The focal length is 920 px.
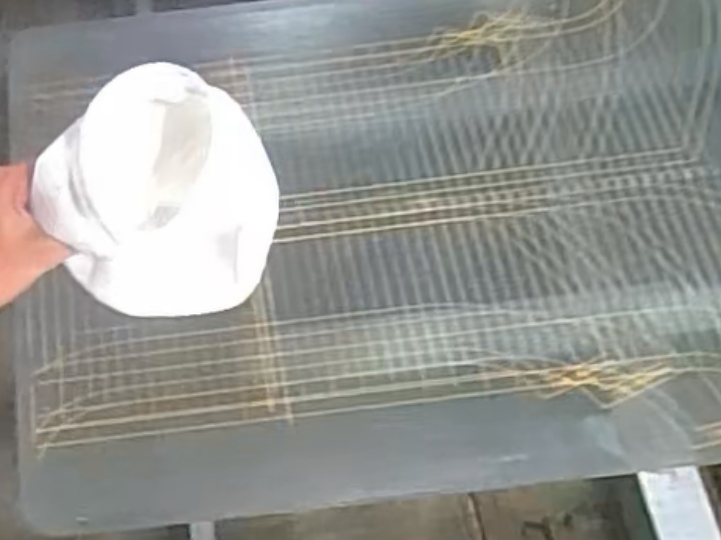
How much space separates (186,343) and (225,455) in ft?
0.25

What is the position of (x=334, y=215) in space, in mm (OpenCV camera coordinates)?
(-23, -39, 663)

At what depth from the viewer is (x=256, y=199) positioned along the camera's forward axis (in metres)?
0.53

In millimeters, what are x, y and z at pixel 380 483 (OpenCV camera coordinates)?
(7, 135, 613)

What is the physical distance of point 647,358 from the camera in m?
0.66

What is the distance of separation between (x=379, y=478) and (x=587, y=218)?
0.23 metres

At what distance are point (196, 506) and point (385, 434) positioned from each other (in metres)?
0.13

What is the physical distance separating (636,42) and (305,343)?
1.134ft

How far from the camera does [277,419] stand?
2.006 feet

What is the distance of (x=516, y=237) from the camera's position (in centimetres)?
67.4

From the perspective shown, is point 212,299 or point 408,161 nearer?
point 212,299

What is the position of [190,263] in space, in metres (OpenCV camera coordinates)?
(-0.107, -0.004, 0.561)

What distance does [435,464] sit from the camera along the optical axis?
61.7cm

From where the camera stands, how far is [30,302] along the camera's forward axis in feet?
1.96

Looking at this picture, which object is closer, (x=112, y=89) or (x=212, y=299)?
(x=112, y=89)

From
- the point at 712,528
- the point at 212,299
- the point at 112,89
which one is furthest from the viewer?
the point at 712,528

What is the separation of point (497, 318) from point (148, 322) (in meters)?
0.23

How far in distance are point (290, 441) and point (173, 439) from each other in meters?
0.08

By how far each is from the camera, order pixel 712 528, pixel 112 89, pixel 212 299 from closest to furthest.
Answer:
pixel 112 89, pixel 212 299, pixel 712 528

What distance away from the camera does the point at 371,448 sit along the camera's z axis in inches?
24.14

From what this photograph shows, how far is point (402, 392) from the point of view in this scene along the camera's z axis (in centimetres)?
62.3

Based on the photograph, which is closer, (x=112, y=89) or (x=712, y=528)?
(x=112, y=89)

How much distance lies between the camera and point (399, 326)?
638mm
